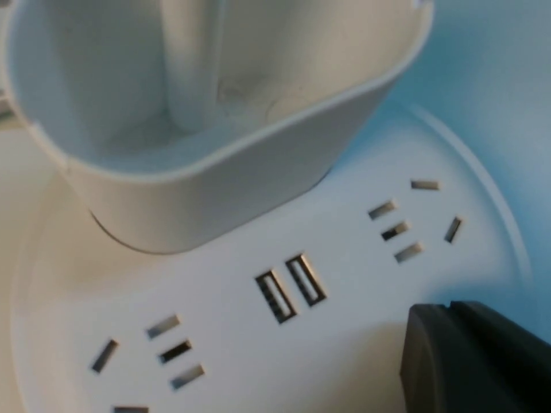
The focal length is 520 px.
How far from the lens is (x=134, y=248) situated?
118 mm

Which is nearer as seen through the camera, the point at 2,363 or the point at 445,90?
the point at 2,363

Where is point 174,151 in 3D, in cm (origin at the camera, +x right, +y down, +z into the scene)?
(-2.6, -1.4, 13.3)

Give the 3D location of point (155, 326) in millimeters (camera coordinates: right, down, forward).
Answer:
(-27, 27, 115)

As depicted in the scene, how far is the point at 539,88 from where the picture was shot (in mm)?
173

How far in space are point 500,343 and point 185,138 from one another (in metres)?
0.086

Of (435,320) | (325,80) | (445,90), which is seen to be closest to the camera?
(435,320)

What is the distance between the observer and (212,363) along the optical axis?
0.372ft

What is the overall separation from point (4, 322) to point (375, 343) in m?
0.095

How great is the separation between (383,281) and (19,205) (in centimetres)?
10.0

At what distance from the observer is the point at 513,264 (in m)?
0.131

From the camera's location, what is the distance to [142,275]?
11.8 cm

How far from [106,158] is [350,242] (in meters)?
0.064

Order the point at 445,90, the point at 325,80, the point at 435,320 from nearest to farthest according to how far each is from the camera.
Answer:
the point at 435,320, the point at 325,80, the point at 445,90

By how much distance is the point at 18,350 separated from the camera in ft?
0.373

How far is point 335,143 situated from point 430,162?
0.038m

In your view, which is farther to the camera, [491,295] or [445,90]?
[445,90]

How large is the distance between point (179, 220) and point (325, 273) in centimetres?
4.0

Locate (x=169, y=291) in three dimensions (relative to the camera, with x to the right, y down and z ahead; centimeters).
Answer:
(-2.4, 1.9, 11.7)

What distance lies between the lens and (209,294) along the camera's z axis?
118mm

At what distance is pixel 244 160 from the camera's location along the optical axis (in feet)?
0.294

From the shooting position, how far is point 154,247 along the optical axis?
0.376 feet

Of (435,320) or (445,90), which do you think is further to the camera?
(445,90)
